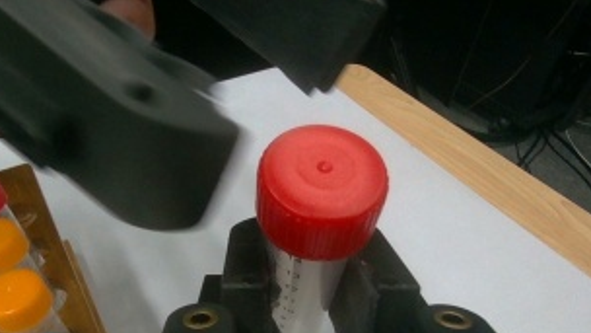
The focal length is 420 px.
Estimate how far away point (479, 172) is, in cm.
42.9
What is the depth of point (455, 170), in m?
0.430
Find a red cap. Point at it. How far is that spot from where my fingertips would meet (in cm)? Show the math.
Where the fingertips would meet: pixel (293, 255), depth ~ 11.2 cm
Red cap: pixel (321, 168), depth ~ 5.6 cm
Forward = object depth - fingertip depth = 5.6 - 11.2 = -5.6 cm
Right of the fingertips ~ -0.1 cm
Down from the fingertips ~ -1.5 cm
Total distance = sqrt(forward**2 + right**2 + down**2) = sqrt((-5.6)**2 + (-0.1)**2 + (-1.5)**2) = 5.8 cm
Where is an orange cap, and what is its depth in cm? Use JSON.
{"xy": [16, 296], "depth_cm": 14.4}
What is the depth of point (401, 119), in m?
0.492
